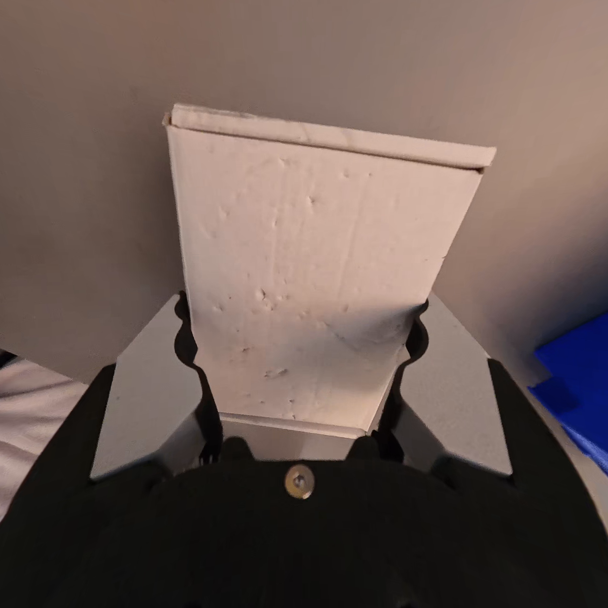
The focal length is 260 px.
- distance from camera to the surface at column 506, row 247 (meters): 0.154
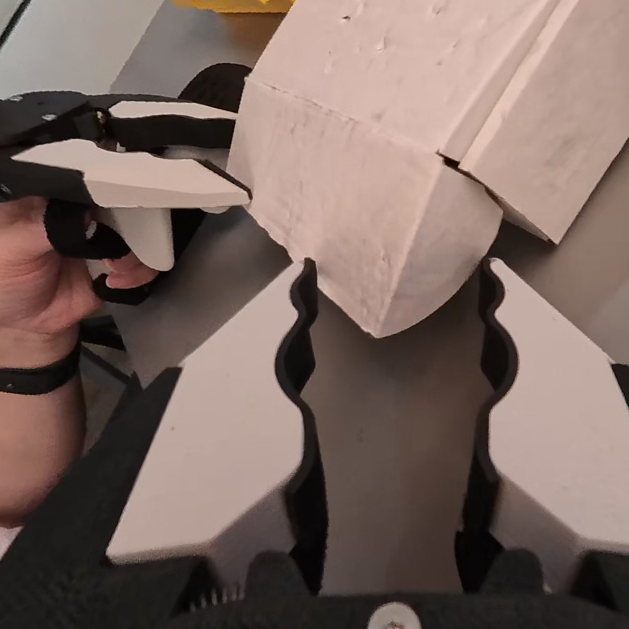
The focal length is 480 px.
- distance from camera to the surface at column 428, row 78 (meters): 0.123
